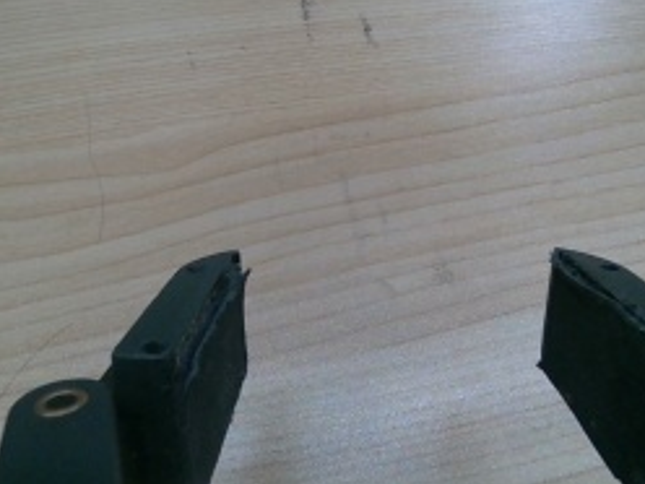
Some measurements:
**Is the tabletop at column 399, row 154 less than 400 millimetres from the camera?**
yes

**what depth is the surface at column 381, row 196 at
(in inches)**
6.6 inches

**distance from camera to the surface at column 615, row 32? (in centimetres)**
20.3 centimetres

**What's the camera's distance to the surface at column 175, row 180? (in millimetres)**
173 millimetres

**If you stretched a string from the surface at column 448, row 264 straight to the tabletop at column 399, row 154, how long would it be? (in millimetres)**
40 millimetres

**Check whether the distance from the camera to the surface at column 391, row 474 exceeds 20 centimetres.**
no

